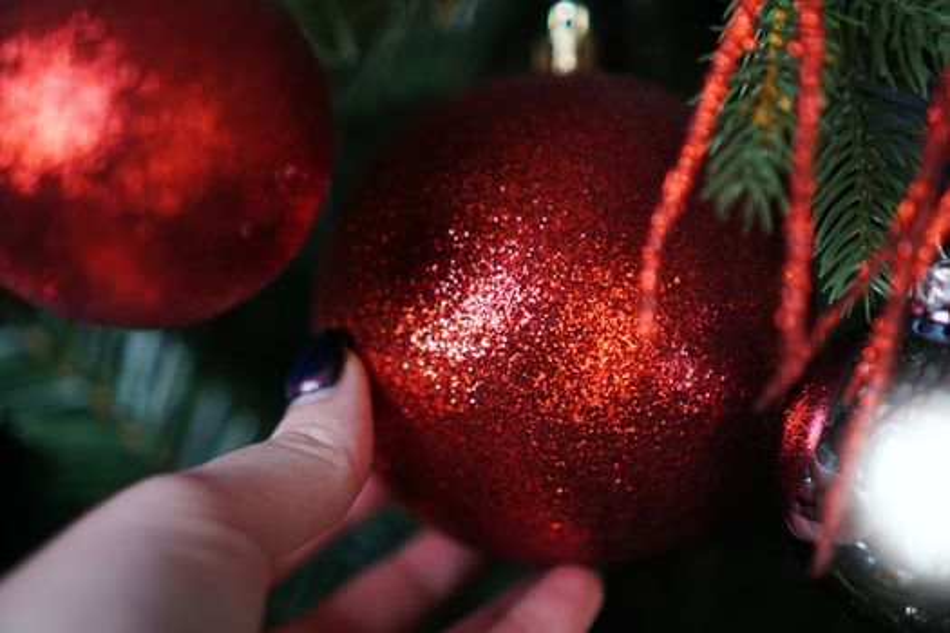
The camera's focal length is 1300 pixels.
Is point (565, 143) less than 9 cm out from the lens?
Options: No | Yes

No

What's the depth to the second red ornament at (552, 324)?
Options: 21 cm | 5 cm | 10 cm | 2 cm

21 cm

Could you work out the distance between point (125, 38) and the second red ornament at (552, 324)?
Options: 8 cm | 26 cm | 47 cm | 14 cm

8 cm

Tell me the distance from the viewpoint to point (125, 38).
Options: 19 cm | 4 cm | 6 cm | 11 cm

19 cm

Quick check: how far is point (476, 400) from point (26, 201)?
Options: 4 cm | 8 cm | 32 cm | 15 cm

8 cm

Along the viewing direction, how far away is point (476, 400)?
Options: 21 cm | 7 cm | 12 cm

21 cm

